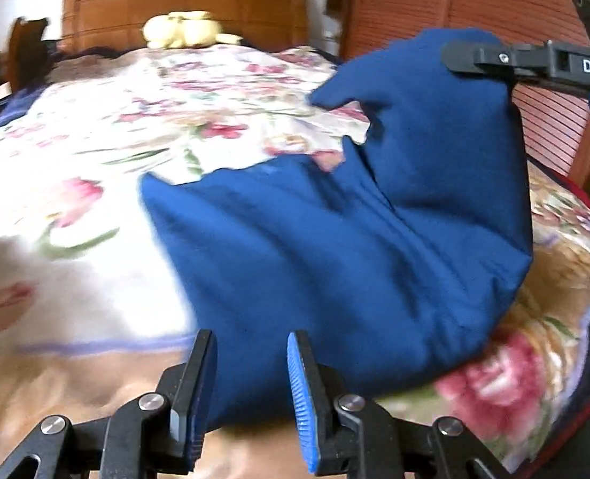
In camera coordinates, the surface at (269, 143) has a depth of 538mm.
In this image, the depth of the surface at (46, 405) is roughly 134mm.
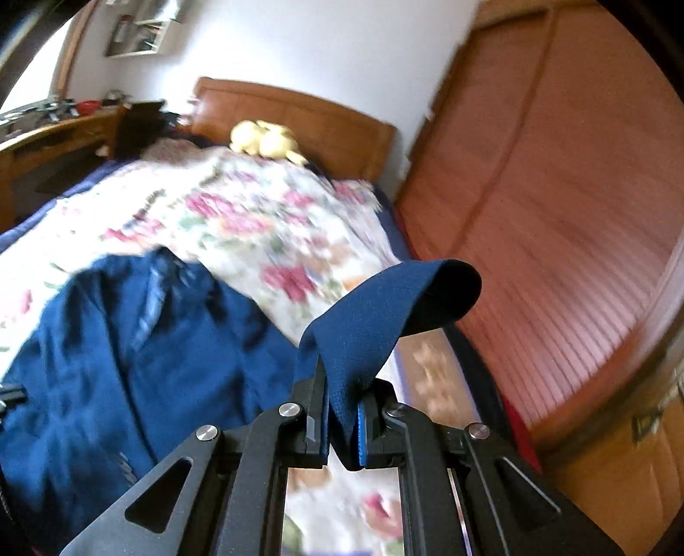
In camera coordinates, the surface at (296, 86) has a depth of 1380mm.
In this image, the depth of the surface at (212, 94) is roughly 1239mm.
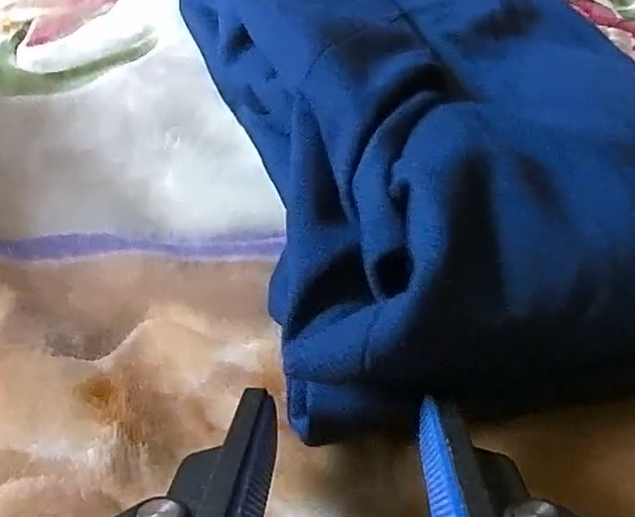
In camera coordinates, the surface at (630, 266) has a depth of 130mm.
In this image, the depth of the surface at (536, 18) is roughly 243mm.
